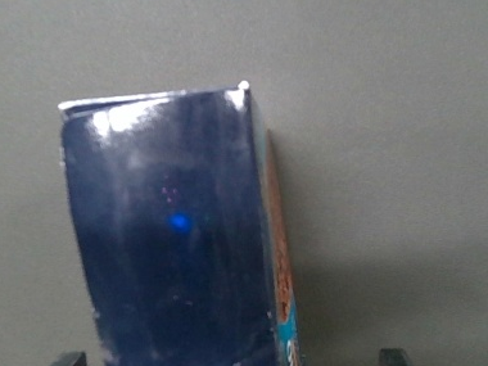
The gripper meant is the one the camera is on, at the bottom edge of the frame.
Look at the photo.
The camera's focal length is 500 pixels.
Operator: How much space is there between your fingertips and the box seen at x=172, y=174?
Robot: 8.0 cm.
